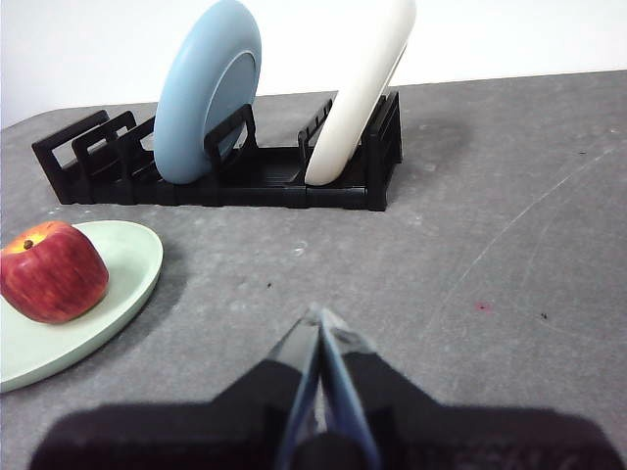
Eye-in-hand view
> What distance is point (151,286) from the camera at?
35.0 cm
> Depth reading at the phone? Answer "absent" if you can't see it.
absent
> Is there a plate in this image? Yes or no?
Yes
